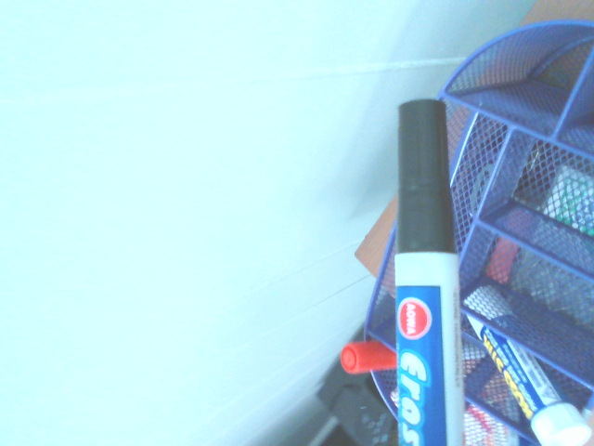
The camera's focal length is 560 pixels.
The z-distance from the camera to the holder at <506, 84> is 295mm.
The direct distance between the holder at <506, 84> and the point at <340, 204> works out to 173mm.
Of the point at <157, 324> and the point at <163, 247>, the camera is farther from the point at <157, 324>.
The camera sees the point at <11, 367> at a depth of 296mm.
